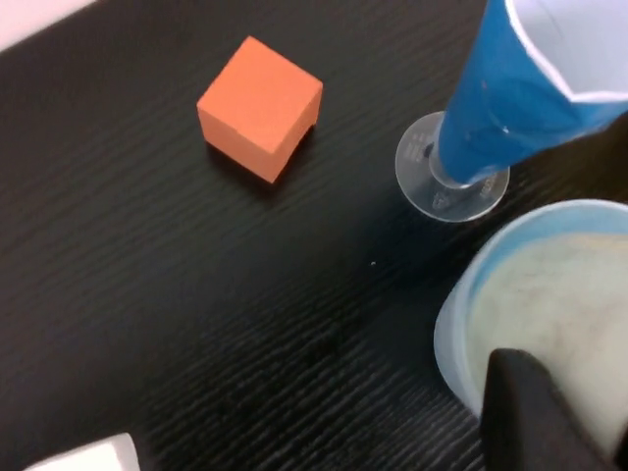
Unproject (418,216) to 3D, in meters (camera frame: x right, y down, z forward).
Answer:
(0.049, -0.012, 0.283)

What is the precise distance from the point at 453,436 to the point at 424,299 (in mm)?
60

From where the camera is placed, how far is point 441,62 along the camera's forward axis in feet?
1.014

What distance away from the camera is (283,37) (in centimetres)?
30.5

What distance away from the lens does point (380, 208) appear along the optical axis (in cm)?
28.3

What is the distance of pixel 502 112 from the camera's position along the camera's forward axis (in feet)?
0.572

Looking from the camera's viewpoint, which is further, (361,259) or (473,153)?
(361,259)

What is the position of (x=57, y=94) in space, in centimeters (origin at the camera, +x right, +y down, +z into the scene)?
(-12.2, -7.0, 28.5)

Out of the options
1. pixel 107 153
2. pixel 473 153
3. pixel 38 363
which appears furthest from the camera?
pixel 107 153

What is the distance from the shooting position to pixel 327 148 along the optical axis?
0.952ft

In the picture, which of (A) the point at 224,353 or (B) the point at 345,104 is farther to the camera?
(B) the point at 345,104

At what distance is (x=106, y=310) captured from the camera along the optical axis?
0.849 feet

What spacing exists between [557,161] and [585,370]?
0.694 feet

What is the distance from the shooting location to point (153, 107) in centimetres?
28.8

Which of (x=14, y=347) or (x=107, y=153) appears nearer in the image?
(x=14, y=347)

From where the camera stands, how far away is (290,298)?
267 millimetres

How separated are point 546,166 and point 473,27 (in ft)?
0.276

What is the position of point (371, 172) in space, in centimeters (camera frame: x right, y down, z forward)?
(2.7, -3.4, 28.8)

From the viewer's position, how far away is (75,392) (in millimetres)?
248

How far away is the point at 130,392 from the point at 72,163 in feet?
0.355

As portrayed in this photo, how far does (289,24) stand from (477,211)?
13.5 cm

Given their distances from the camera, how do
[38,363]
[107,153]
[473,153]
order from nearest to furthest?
[473,153]
[38,363]
[107,153]

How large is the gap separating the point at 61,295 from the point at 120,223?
40mm
